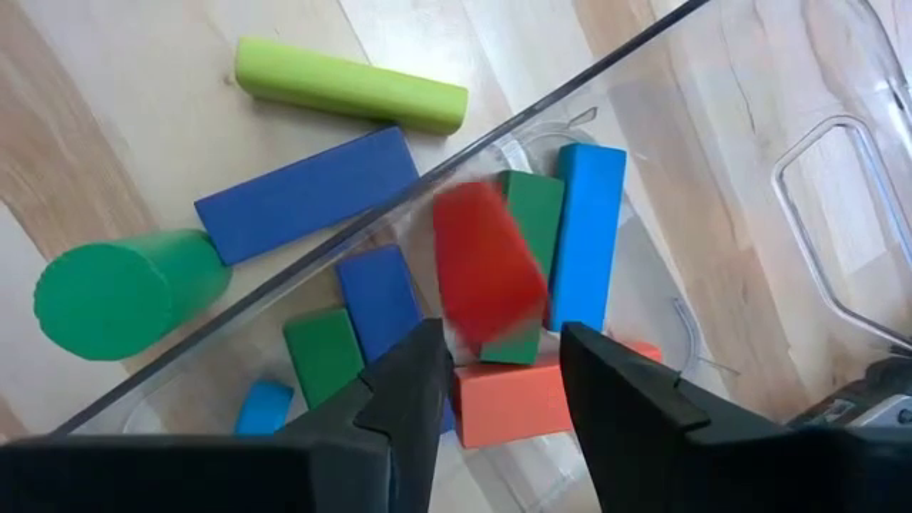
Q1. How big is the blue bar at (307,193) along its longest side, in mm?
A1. Approximately 74 mm.

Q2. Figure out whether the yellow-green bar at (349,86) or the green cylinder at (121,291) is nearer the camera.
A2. Closer: the green cylinder

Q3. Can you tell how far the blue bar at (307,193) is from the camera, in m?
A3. 0.162 m or so.

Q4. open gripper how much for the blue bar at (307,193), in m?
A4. Looks like 0.024 m.

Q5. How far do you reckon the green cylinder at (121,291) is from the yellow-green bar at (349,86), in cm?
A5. I'd say 9.0 cm.

